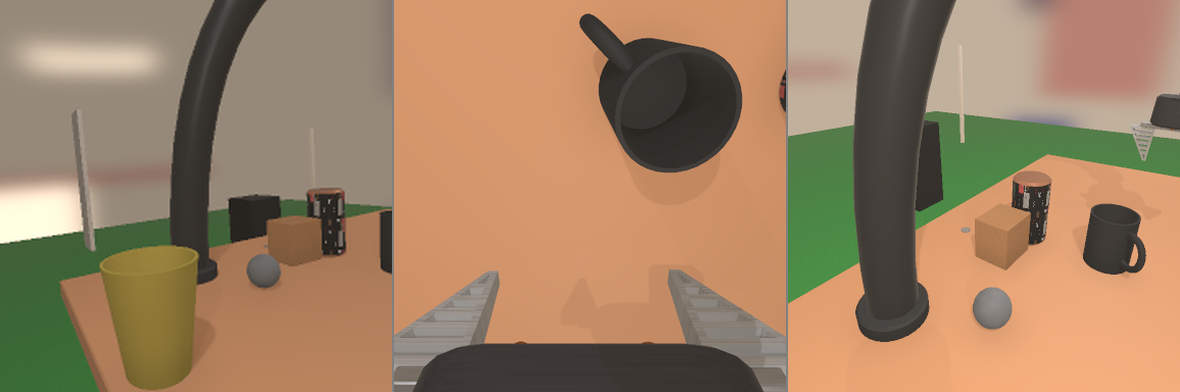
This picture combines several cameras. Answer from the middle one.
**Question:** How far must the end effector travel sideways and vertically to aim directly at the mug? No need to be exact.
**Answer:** Right 7 cm / up 5 cm.

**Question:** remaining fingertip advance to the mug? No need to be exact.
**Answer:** 16 cm.

